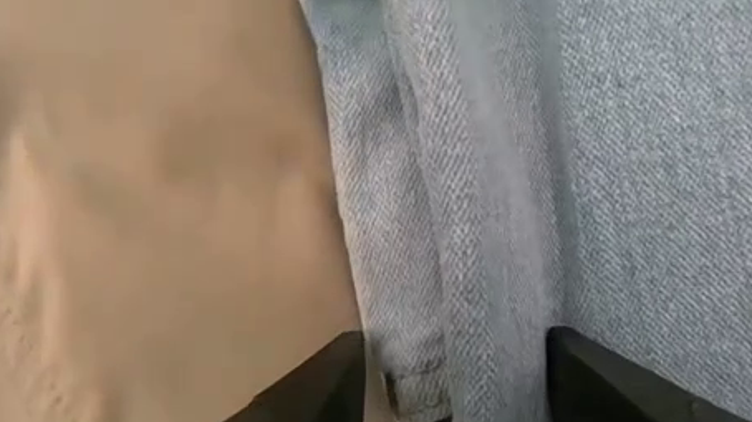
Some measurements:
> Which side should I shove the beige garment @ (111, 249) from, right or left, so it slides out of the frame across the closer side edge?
right
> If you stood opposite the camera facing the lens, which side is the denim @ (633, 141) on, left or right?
left
